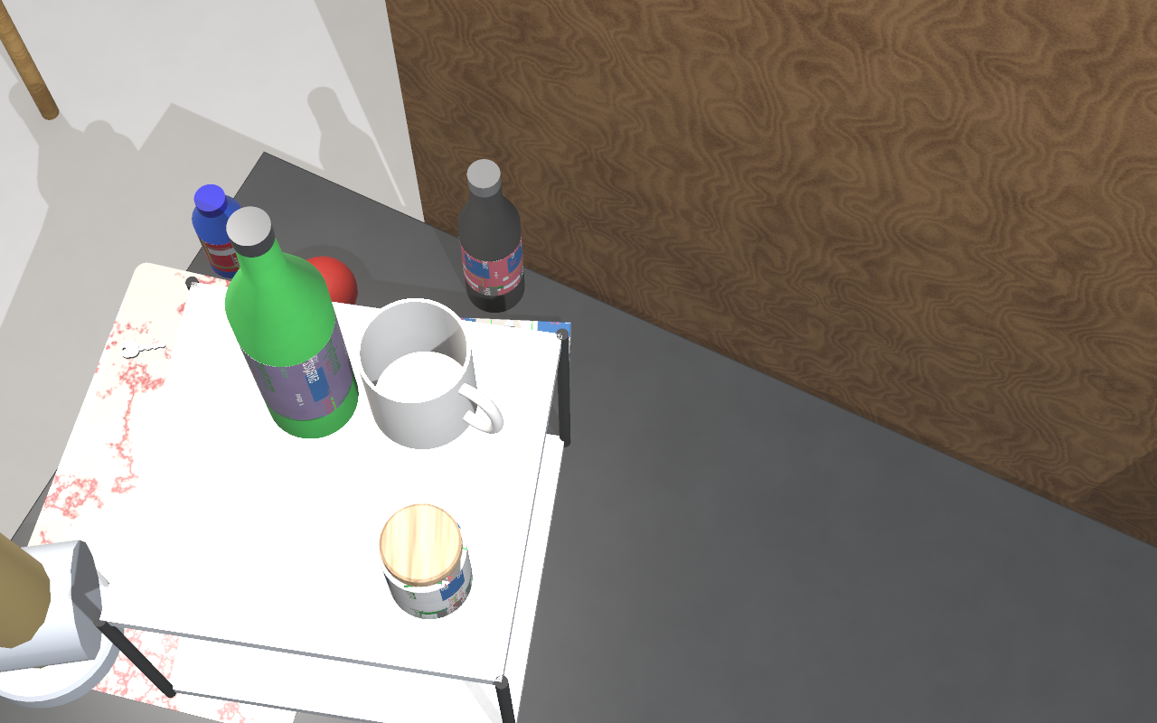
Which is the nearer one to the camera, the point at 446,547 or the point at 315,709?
the point at 446,547

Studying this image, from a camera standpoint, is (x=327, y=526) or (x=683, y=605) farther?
(x=683, y=605)

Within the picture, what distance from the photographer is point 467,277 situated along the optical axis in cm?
170.1

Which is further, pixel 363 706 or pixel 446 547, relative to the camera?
pixel 363 706

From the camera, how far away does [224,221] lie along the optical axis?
1673 mm

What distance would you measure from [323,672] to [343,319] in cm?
34.7

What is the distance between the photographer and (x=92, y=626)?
5.055ft

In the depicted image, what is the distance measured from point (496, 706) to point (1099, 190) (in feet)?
2.491

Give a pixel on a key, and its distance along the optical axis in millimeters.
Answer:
[136,348], 1725 millimeters

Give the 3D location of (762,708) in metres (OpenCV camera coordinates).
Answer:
(0.170, 0.320, 1.585)

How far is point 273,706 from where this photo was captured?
62.02 inches

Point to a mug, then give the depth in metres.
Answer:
[421,367], 1.437 metres

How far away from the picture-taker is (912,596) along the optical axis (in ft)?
5.337

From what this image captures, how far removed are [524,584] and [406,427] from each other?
304mm

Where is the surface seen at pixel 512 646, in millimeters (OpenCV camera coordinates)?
(-62, 264, 1592)

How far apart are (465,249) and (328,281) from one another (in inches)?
5.80

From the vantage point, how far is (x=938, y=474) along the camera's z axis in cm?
167.6

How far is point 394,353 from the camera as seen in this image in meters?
1.427

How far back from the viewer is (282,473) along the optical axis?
55.28 inches
